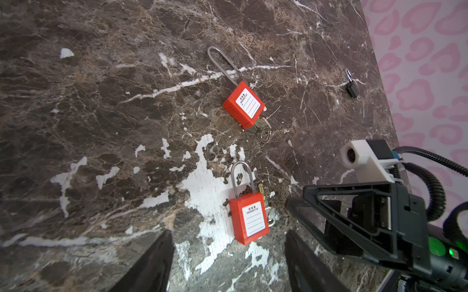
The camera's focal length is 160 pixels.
If the long-shackled red padlock at x=247, y=206 were mistakenly moved to exactly where the small dark padlock at x=351, y=86 is, would it shift to the right or left?
right

If you stuck a marker halfway between the long-shackled red padlock at x=247, y=206 and the small dark padlock at x=351, y=86, which side of the marker would the long-shackled red padlock at x=247, y=206 be on, left or right?
left

If the camera were focused on the long-shackled red padlock at x=247, y=206, would switching to the small dark padlock at x=351, y=86 mean focusing nearer?
no

